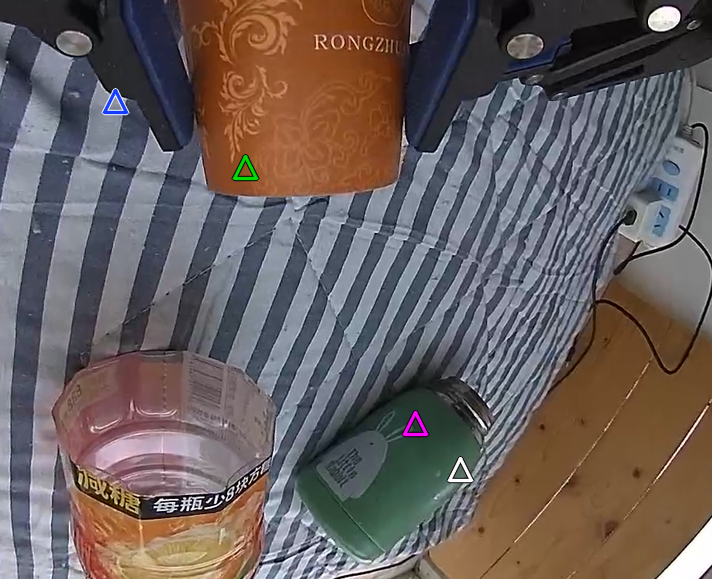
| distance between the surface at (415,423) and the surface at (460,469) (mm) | 43 |
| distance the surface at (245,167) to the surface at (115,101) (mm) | 65 |
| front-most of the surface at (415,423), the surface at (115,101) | surface at (115,101) |
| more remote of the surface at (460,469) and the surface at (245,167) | surface at (460,469) |
